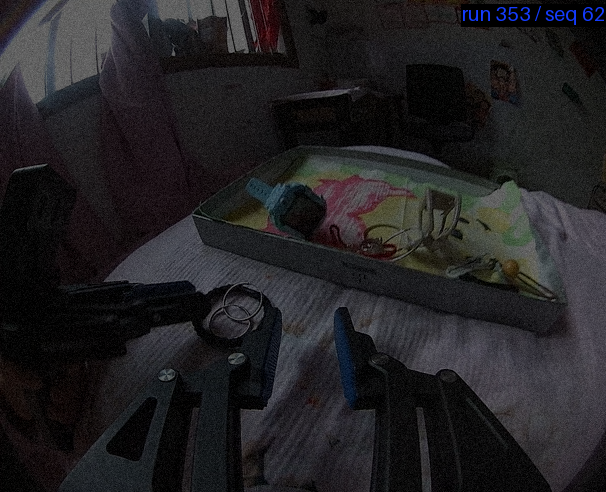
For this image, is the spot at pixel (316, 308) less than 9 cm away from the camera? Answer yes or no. no
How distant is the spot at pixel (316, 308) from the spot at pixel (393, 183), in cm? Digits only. 23.7
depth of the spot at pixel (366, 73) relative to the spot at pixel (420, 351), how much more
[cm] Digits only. 132.3
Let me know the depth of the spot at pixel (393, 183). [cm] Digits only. 30.5
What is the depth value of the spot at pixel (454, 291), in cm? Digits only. 12.8
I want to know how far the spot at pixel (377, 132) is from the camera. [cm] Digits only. 176.0
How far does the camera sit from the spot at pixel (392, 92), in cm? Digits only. 144.7
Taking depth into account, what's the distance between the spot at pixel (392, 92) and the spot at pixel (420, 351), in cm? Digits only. 201.6
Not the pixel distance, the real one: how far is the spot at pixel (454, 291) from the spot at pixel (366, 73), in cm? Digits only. 207.1
